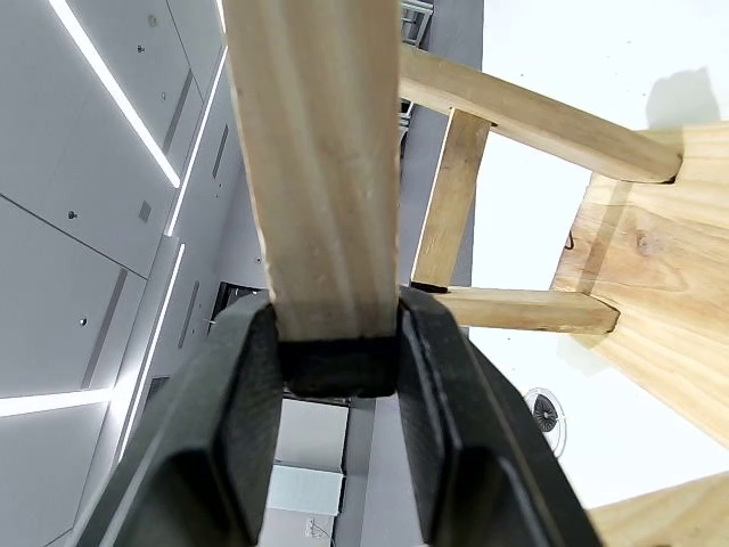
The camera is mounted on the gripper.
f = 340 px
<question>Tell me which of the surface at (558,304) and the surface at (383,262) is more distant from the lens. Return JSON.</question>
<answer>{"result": "surface at (558,304)"}</answer>
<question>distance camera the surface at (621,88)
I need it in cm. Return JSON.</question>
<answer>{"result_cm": 29.0}</answer>
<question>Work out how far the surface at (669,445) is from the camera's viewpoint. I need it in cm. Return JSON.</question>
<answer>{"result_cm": 19.8}</answer>
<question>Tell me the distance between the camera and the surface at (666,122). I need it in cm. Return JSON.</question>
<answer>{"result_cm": 23.8}</answer>
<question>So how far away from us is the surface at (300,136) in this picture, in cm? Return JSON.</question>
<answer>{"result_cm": 6.9}</answer>
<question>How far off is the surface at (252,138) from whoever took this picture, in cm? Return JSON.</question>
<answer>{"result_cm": 7.0}</answer>
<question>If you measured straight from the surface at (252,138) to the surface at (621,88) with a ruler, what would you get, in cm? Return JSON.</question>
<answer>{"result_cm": 35.6}</answer>
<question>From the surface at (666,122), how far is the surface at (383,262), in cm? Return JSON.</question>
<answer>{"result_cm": 28.6}</answer>
